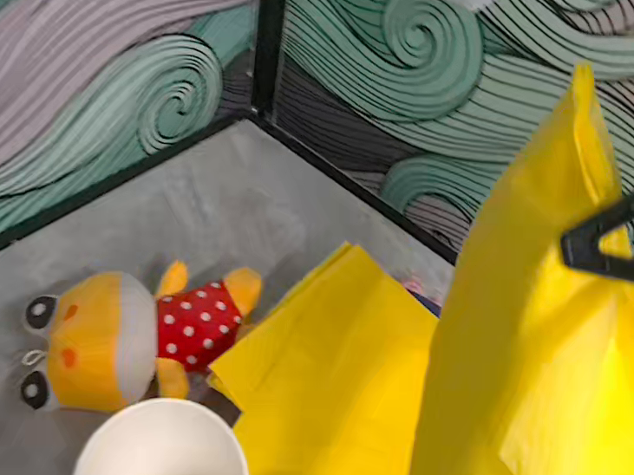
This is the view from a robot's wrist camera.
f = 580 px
Operator: Is the spot at pixel x=509, y=155 at a shallower depth than the spot at pixel x=493, y=467?
Robot: no
Operator: How far is the spot at pixel x=414, y=8 beyond the spot at pixel x=561, y=292 as seen from the camera in centimeters?
Robot: 42.6
Operator: If I'm looking through this camera, how far away is the yellow sheet at pixel x=535, y=346 in centimeters?
Robot: 25.0
